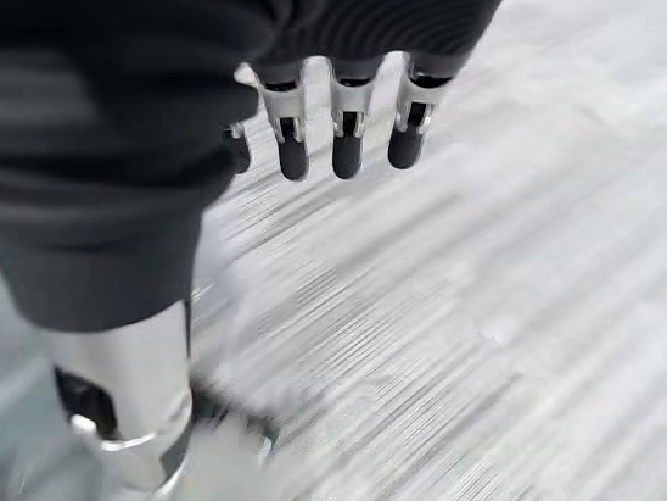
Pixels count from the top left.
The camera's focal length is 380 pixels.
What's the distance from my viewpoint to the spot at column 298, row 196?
0.627 meters
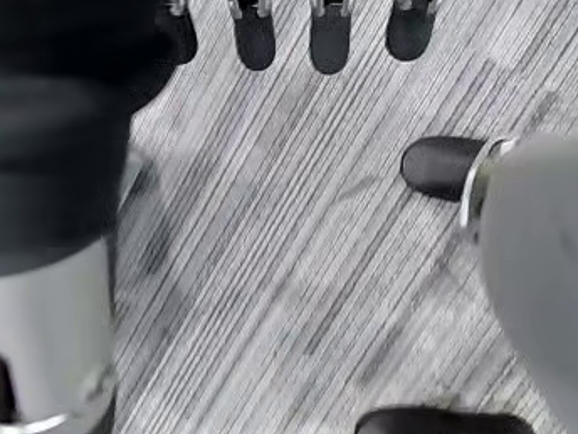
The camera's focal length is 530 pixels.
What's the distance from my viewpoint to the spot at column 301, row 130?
0.569 meters
